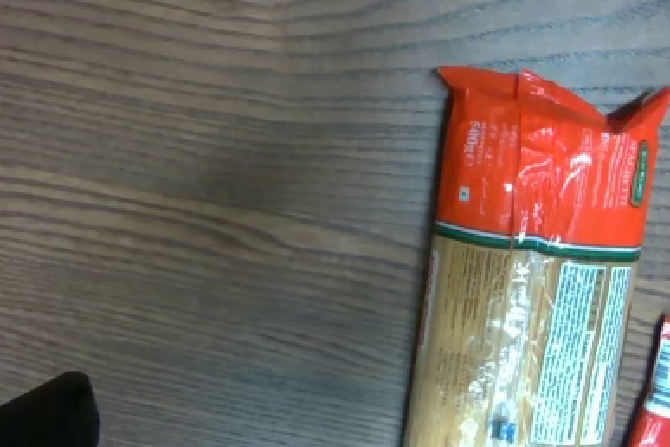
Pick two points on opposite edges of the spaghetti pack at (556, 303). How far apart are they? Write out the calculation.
Real size ≈ 8.1 cm
Edge pixels: (424, 289), (629, 311)
Size in the image = √((629 − 424)² + (311 − 289)²) = 206 px
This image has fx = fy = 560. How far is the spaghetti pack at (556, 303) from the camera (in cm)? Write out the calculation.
Distance from the camera = focal length × real size ÷ size in the image = 560 × 8.1 ÷ 206 = 22.0 cm
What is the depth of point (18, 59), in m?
0.243
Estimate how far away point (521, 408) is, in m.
0.220
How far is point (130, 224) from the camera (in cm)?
25.1
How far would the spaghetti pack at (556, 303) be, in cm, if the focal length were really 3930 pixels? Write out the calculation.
Distance from the camera = focal length × real size ÷ size in the image = 3930 × 8.1 ÷ 206 = 154.5 cm
